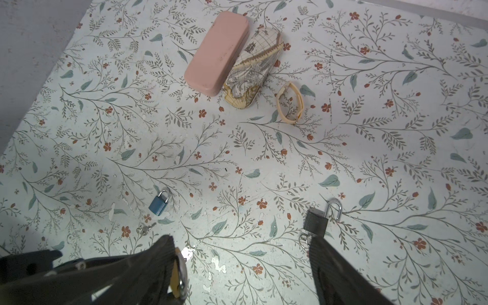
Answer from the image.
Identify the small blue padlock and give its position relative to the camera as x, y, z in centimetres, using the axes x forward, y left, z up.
(30.8, 14.9, -9.0)

